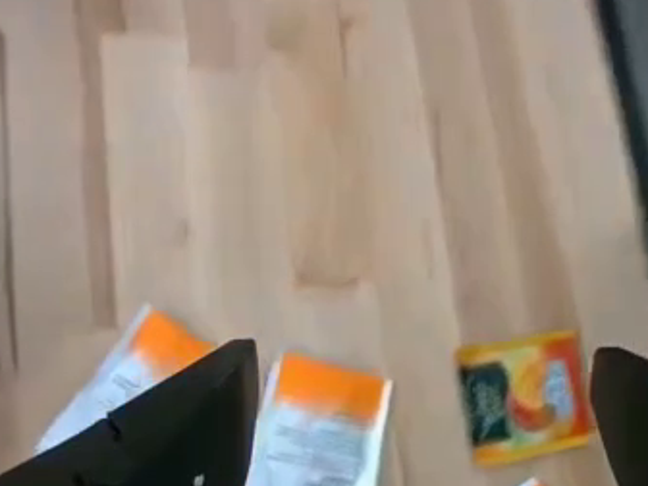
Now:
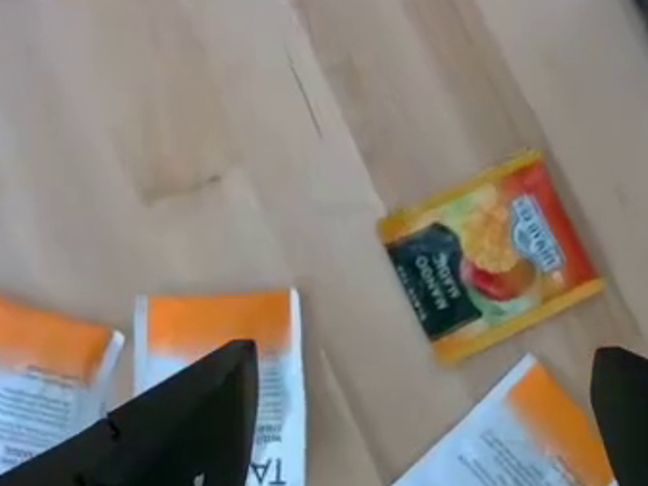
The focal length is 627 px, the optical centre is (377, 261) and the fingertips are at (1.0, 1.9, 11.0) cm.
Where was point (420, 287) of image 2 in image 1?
[475, 404]
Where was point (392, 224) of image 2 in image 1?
[466, 353]
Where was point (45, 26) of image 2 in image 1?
[262, 133]
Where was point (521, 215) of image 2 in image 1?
[554, 372]
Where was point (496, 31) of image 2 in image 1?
[561, 242]
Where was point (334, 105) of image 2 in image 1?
[445, 259]
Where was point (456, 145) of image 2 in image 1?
[519, 312]
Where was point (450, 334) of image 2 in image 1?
[487, 445]
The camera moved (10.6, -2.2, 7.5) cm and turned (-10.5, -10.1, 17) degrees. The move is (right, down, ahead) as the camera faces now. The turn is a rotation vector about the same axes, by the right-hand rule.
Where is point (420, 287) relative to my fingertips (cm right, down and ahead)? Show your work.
Match in image 1: (475, 404)
Lens distortion: small
Without the rotation = (475, 404) rotated by (10.5, 10.1, -17) degrees = (610, 240)
Shift in x = 610 - 420 = 190 px
Pixels from centre = 610 - 377 = 233 px
Depth = (focal length × move right - pixels from centre × move ahead) / shift = (627 × 10.6 - 233 × 7.5) / 190 = (6646.2 - 1747.5) / 190 = 4898.7 / 190 = 25.8 cm
Right of the camera = (x - centre x) × depth / focal length = (420 - 377) × 25.8 / 627 = 1.8 cm
Down from the camera = (y - centre y) × depth / focal length = (287 - 261) × 25.8 / 627 = 1.1 cm
Offset = (right, down, depth) - fingertips = (1.8, 1.1, 25.8) - (1.0, 1.9, 11.0) = (0.8, -0.8, 14.8) cm
Between the fingers? no
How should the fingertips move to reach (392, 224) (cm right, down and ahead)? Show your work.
Match in image 1: (466, 353)
Lens distortion: small
Without the rotation = (466, 353) rotated by (10.5, 10.1, -17) degrees = (588, 192)
Shift in x = 588 - 392 = 196 px
Pixels from centre = 588 - 377 = 211 px
Depth = (focal length × move right - pixels from centre × move ahead) / shift = (627 × 10.6 - 211 × 7.5) / 196 = (6646.2 - 1582.5) / 196 = 5063.7 / 196 = 25.8 cm
Right of the camera = (x - centre x) × depth / focal length = (392 - 377) × 25.8 / 627 = 0.6 cm
Down from the camera = (y - centre y) × depth / focal length = (224 - 261) × 25.8 / 627 = -1.5 cm
Offset = (right, down, depth) - fingertips = (0.6, -1.5, 25.8) - (1.0, 1.9, 11.0) = (-0.4, -3.4, 14.8) cm
Between the fingers? no
